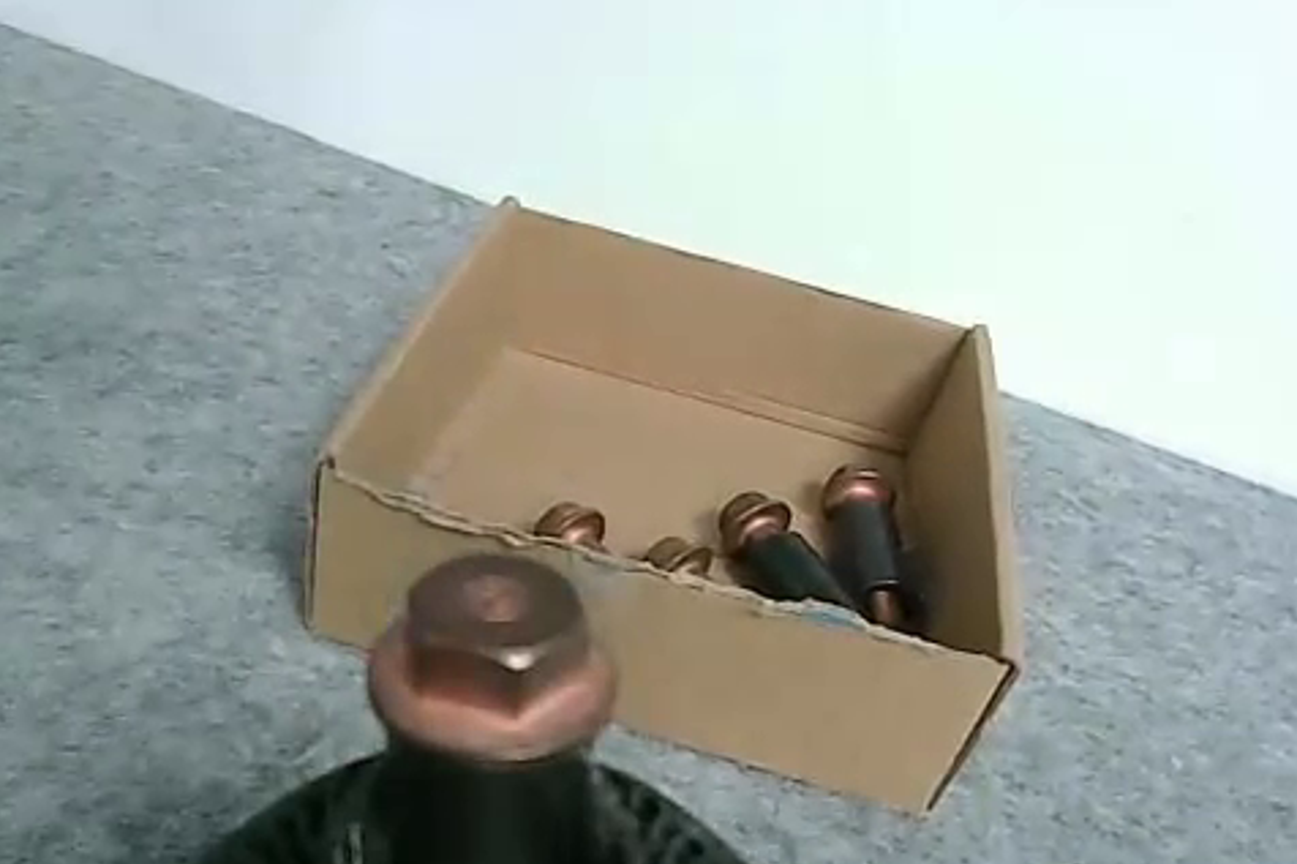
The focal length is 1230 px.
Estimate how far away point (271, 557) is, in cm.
30.8
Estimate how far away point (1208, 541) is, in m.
0.391
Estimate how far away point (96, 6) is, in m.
0.528
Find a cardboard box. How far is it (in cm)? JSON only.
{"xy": [641, 380], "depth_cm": 39.8}
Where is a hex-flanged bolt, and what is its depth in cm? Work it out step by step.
Pixel: (491, 671)
Edge pixels: (371, 656), (603, 656)
Apparent span = 603 - 371 = 232 px
True span ~ 1.9 cm
Depth = focal length * true span / apparent span = 1230 * 1.9 / 232 = 10.1 cm
